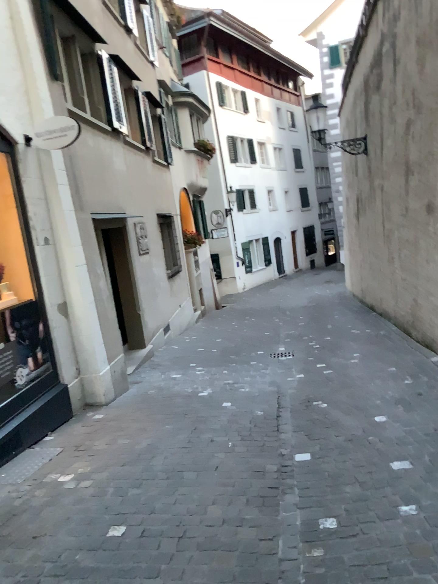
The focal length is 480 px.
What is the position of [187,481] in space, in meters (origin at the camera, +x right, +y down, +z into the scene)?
(-0.19, 1.22, 3.03)

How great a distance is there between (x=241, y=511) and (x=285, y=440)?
99 cm

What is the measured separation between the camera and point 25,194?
4.47 m

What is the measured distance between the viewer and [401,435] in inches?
129

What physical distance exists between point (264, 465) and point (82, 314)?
2641 mm

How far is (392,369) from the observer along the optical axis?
16.2 ft

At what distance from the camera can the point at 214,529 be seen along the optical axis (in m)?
2.46

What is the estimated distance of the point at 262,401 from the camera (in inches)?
179

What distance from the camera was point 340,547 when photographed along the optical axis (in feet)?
7.21

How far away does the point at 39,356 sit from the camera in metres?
4.35

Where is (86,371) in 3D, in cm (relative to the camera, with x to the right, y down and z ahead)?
(-135, 89, 499)

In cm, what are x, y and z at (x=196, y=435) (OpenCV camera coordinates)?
(-17, 118, 381)

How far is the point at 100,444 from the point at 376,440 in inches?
81.0

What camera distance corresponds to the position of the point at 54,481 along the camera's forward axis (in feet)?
10.4

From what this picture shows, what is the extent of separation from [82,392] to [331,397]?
2.50 meters

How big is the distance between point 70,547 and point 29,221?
3.01m

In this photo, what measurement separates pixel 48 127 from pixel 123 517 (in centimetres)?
342

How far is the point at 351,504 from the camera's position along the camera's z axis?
2531mm
